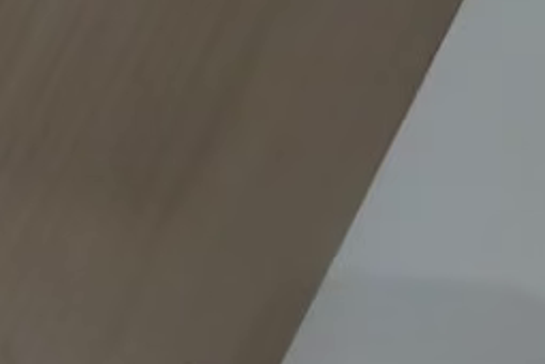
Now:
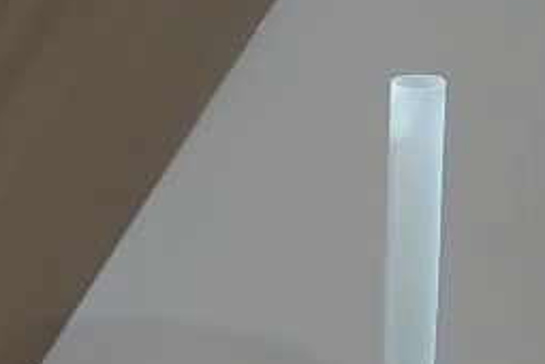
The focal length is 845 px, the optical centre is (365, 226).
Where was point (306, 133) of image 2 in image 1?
[534, 72]
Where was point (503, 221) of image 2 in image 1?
out of view
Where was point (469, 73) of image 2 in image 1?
out of view
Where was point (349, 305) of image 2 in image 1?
out of view
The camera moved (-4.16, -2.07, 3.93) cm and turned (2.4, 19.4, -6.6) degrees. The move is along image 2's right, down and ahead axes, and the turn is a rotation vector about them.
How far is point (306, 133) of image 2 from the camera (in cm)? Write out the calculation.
Match in image 1: (534, 72)
Lens distortion: small
With the camera's turn undone = (534, 72) rotated by (-2.4, -19.4, 6.6) degrees = (260, 114)
Parallax in x = 260 - 306 = -46 px
Pixels from centre = 260 - 365 = -105 px
Depth = (focal length × move right - pixels from centre × move ahead) / parallax = (845 × (-4.16) - (-105) × 3.93) / (-46) = (-3515.2 - (-412.65)) / (-46) = -3102.55 / (-46) = 67.4 cm
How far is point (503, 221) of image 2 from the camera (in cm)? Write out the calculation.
Match in image 1: out of view, so can't triangulate
Depth ≈ 63.2 cm
